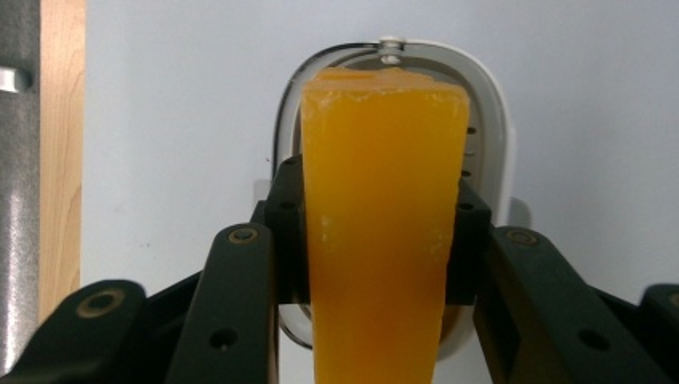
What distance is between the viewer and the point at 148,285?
228 mm

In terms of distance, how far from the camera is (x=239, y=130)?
20.2cm

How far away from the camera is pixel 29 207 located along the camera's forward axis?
1.068 metres

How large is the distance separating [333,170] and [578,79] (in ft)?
0.486

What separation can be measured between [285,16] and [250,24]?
0.021 m

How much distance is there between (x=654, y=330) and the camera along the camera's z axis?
0.193ft

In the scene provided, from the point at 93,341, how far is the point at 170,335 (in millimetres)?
16

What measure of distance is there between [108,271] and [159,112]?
0.376 ft

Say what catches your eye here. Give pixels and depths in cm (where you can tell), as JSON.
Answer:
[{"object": "white rounded plastic tray", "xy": [490, 136]}, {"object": "translucent orange wedge-shaped block", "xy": [378, 232], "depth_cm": 7.6}]

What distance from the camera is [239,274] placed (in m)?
0.065

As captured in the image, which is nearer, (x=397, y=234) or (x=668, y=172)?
(x=397, y=234)

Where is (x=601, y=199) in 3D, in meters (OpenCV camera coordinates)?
(0.122, 0.003, 0.161)

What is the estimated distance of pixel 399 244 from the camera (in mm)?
77

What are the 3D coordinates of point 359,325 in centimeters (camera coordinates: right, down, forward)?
(0.5, 3.2, 8.3)

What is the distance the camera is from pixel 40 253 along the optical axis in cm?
27.4

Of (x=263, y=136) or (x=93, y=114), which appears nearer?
(x=263, y=136)

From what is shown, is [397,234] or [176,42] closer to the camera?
[397,234]

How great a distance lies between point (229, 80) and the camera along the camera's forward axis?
20.0cm
